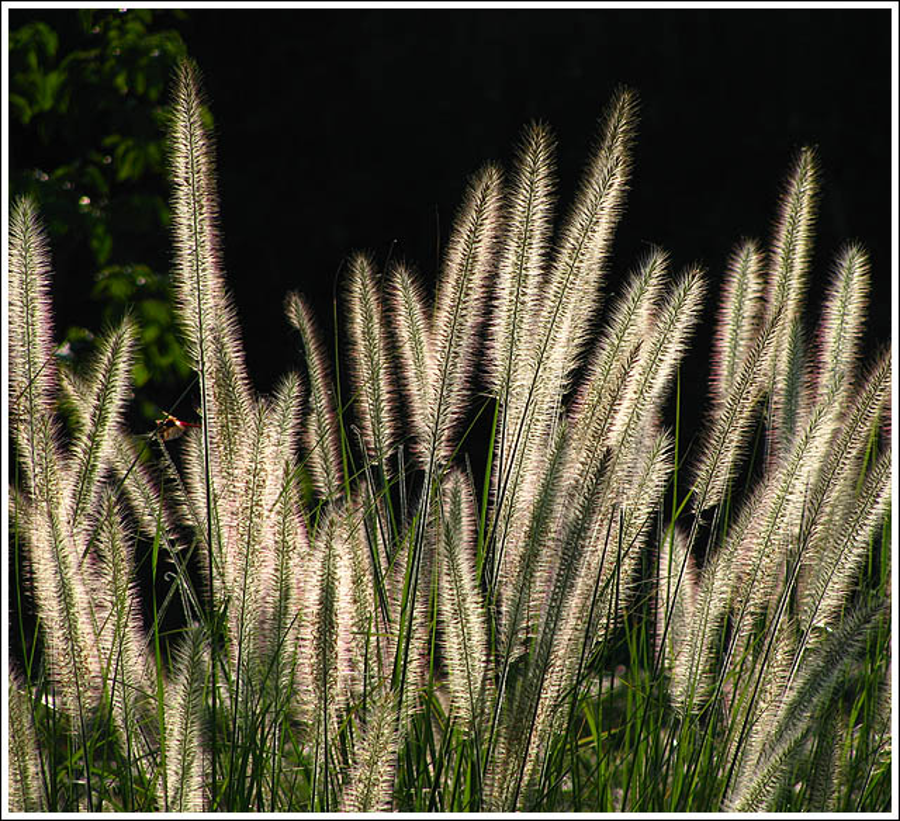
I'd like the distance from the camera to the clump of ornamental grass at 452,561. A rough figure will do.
0.96 m
